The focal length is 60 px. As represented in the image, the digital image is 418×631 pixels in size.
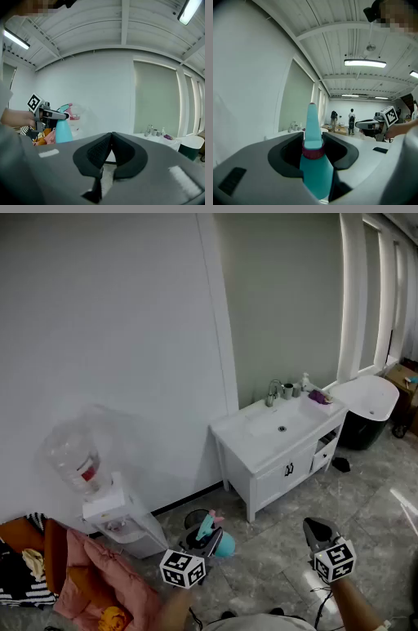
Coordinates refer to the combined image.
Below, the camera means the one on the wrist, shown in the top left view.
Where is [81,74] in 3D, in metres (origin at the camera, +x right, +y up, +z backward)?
(-0.485, 0.612, -1.289)

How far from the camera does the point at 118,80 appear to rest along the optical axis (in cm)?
110.4

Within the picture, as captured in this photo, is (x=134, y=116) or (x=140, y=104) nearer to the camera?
(x=134, y=116)

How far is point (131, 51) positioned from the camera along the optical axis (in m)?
1.089

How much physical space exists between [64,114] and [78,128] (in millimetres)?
1069

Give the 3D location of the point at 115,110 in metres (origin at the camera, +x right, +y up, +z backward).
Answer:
(0.242, -0.144, -1.077)

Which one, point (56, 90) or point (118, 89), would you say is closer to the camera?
point (118, 89)

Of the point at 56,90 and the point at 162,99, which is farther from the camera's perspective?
the point at 56,90

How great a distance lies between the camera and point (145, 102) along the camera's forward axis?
110.1 cm

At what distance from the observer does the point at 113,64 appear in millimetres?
1153

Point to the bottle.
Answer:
[63,131]

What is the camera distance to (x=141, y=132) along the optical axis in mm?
1063

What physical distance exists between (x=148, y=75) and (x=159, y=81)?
1.180ft

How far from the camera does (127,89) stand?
1059mm

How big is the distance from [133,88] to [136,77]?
1.243 feet

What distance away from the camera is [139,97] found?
3.739 feet

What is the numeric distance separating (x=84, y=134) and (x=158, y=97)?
184.0 centimetres

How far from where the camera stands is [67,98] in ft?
4.316
